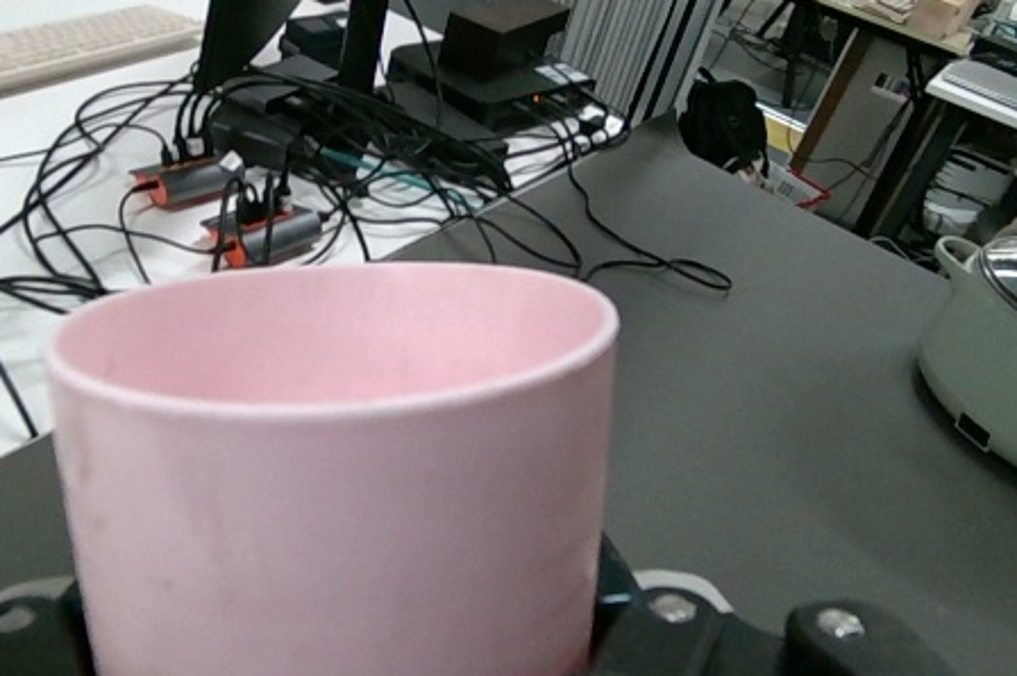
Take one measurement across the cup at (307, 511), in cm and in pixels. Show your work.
True size ≈ 6.2 cm
Edge pixels: (66, 511), (602, 511)
Apparent size = 602 - 66 = 536 px
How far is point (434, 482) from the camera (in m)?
0.09
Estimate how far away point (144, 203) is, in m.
0.83
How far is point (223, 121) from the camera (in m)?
0.92
